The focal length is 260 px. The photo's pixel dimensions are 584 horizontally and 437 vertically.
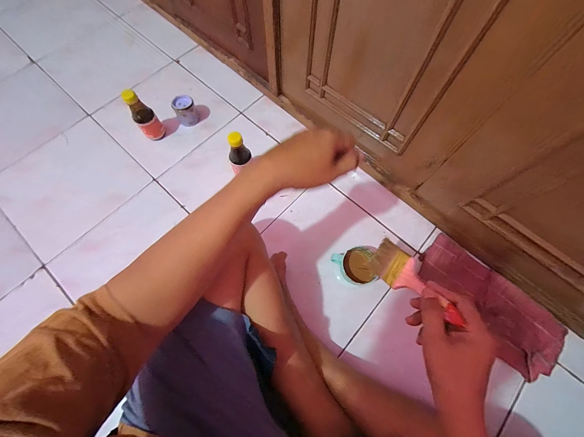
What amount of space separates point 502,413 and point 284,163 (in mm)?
647

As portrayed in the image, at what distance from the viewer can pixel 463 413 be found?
0.885 ft

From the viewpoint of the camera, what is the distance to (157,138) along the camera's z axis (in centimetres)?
71.3

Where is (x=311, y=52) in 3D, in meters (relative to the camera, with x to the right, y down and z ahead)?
(0.042, -0.359, 0.551)

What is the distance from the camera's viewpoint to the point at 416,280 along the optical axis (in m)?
0.371

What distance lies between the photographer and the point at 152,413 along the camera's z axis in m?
0.351

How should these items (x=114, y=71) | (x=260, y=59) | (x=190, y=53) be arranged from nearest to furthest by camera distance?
1. (x=260, y=59)
2. (x=190, y=53)
3. (x=114, y=71)

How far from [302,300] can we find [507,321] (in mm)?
430

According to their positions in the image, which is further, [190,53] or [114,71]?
[114,71]

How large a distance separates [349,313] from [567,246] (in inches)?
16.50

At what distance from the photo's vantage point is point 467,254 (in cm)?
58.1

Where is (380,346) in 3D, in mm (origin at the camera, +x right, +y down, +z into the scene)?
(181, 263, 525)

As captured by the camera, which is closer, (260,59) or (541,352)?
(541,352)

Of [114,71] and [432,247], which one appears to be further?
[114,71]

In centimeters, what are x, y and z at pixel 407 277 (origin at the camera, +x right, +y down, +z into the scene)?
(17.3, 8.9, 38.2)

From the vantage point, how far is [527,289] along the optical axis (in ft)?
1.865

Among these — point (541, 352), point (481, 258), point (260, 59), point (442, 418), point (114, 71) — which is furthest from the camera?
point (114, 71)

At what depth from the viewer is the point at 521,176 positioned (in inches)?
15.96

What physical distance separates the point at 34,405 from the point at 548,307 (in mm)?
824

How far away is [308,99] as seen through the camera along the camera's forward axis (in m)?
0.666

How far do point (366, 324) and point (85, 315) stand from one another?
485 mm

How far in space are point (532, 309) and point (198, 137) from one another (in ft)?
2.929

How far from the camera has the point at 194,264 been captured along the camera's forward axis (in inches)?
10.70
